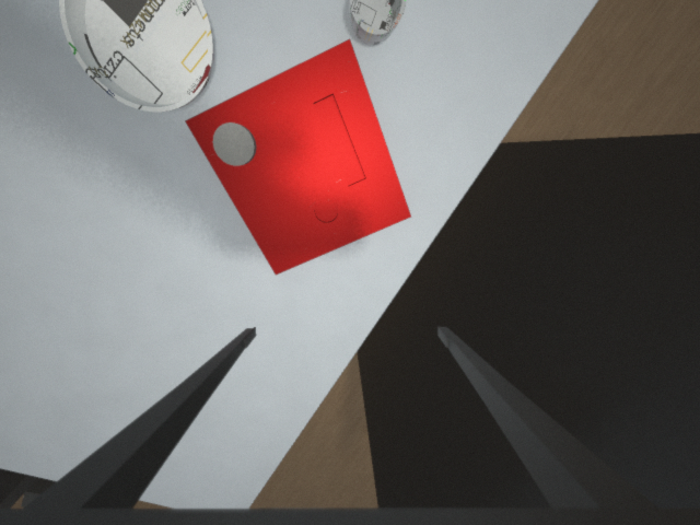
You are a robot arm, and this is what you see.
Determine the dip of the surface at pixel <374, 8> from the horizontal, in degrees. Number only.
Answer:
0
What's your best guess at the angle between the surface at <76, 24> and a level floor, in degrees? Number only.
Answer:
74
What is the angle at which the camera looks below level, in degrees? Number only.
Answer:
68
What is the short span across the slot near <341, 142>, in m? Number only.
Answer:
0.022
